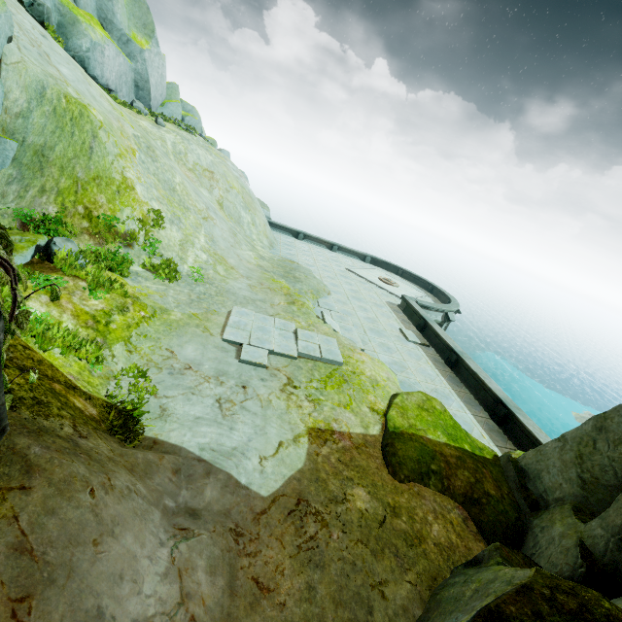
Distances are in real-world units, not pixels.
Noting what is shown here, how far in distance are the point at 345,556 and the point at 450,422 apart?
578cm

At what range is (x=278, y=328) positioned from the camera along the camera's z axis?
11.2 metres

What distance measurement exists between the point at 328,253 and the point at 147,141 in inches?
722

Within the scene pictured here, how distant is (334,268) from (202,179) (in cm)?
1157

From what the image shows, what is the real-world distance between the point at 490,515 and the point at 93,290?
10.7 metres

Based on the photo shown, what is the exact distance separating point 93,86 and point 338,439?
55.9ft

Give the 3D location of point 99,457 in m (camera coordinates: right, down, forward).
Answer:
(-2.45, 1.69, 3.60)

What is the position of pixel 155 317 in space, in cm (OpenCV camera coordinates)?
(-453, 18, 902)

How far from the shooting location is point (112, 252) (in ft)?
35.1

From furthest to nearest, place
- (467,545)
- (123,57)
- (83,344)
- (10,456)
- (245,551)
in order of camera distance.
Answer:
(123,57) > (83,344) > (467,545) > (245,551) > (10,456)

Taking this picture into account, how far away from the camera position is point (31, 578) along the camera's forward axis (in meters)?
2.25

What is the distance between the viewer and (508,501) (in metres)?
7.23

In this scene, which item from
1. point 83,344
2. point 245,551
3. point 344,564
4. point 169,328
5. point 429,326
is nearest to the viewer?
point 245,551

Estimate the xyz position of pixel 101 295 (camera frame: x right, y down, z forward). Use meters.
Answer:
(-5.38, -0.39, 7.99)

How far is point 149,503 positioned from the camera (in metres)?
3.88

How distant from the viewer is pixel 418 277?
31266mm

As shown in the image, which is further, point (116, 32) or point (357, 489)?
point (116, 32)

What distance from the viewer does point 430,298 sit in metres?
27.9

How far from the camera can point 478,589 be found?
14.4 ft

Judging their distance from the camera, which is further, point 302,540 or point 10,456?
point 302,540

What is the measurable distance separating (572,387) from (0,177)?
10116 cm

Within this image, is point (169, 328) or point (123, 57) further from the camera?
point (123, 57)

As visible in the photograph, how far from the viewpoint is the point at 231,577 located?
13.8 feet
